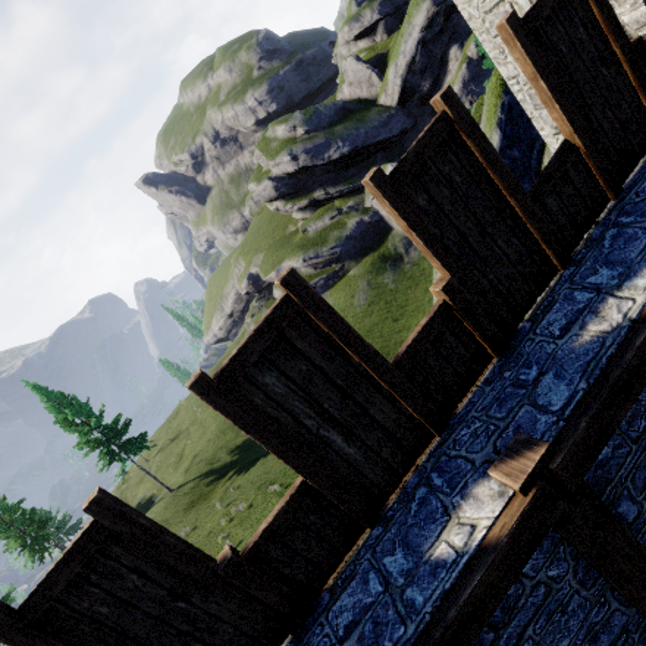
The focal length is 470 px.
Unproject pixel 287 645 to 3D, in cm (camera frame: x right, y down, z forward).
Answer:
(-30, 267, 381)

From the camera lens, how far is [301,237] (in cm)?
5269

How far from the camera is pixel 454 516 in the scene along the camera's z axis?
11.6 feet

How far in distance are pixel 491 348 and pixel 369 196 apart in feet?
155

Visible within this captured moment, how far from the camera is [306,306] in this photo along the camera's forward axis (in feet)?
11.8

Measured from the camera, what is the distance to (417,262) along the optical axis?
45486 millimetres

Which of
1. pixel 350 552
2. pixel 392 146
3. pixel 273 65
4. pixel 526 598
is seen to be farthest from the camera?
pixel 273 65

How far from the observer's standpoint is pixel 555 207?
4.56m

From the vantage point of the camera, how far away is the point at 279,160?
49382 millimetres

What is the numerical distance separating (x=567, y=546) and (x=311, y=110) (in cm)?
5212

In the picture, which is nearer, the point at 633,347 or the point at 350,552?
the point at 633,347

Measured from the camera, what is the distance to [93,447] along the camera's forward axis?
37970 mm

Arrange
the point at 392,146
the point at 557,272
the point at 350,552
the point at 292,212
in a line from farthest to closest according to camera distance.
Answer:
the point at 292,212
the point at 392,146
the point at 557,272
the point at 350,552

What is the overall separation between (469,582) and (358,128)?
162 ft

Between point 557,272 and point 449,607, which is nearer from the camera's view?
point 449,607

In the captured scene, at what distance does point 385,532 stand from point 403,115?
49.4 m

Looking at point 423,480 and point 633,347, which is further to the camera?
point 423,480

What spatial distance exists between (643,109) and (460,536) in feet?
15.0

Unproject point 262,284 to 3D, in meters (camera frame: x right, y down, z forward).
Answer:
(-8.14, -5.07, 61.93)

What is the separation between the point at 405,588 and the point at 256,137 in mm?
78575

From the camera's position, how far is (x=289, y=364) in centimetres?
366

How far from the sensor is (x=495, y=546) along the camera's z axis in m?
3.19

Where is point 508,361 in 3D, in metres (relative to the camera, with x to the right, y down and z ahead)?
(1.67, 0.36, 4.28)
